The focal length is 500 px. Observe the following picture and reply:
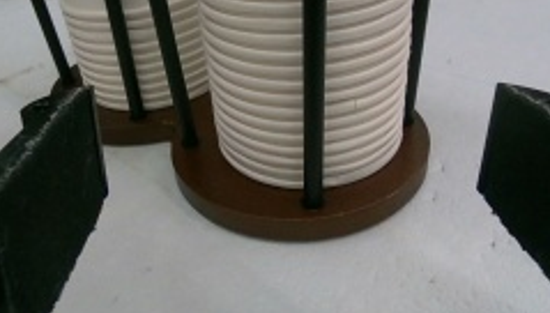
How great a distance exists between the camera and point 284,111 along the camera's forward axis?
0.550 ft

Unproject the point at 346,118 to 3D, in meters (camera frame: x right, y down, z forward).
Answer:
(0.024, -0.013, 0.172)

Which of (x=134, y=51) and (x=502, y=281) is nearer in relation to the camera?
(x=502, y=281)

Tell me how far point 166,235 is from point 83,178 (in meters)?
0.09

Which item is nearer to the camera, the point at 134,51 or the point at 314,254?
the point at 314,254

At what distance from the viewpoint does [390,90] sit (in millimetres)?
179

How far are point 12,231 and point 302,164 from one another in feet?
0.39

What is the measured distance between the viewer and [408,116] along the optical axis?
0.21 meters

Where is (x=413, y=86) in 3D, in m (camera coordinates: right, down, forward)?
(0.055, -0.028, 0.203)

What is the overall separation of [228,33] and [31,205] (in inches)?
3.92

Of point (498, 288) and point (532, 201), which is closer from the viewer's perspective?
point (532, 201)

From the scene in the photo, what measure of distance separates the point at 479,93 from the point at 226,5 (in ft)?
0.51

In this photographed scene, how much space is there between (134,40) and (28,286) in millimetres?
162

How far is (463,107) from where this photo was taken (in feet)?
0.80

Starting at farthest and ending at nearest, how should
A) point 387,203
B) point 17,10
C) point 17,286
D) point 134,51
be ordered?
1. point 17,10
2. point 134,51
3. point 387,203
4. point 17,286

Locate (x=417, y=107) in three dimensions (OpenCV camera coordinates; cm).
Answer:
(6.9, -2.4, 24.7)

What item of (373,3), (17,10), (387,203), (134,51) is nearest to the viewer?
(373,3)

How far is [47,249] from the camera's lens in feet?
0.27

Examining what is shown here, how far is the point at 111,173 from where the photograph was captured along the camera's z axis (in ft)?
0.71

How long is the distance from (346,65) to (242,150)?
5.1cm

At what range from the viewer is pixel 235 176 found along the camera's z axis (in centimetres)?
19.3

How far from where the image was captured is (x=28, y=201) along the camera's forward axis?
7.5 centimetres

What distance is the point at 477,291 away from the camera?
15.7cm
